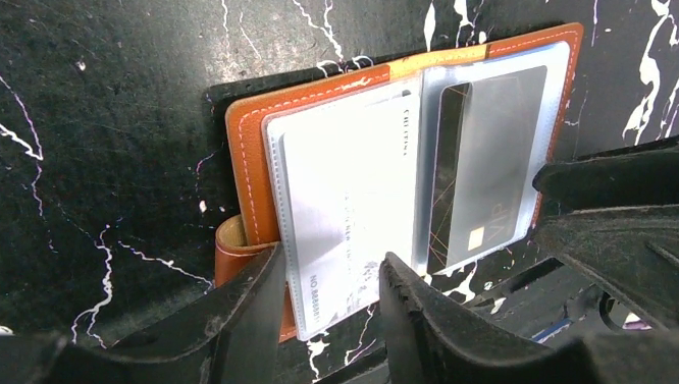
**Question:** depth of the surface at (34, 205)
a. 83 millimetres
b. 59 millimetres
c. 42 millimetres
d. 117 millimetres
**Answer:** d. 117 millimetres

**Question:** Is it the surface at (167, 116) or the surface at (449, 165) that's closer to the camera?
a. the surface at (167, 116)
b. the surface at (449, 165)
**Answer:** a. the surface at (167, 116)

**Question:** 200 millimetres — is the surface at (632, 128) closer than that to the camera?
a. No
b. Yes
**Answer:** a. No

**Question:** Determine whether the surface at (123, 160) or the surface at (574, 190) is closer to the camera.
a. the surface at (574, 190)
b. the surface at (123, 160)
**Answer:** b. the surface at (123, 160)

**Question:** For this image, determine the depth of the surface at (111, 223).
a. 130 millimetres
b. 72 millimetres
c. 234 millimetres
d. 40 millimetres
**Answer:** a. 130 millimetres

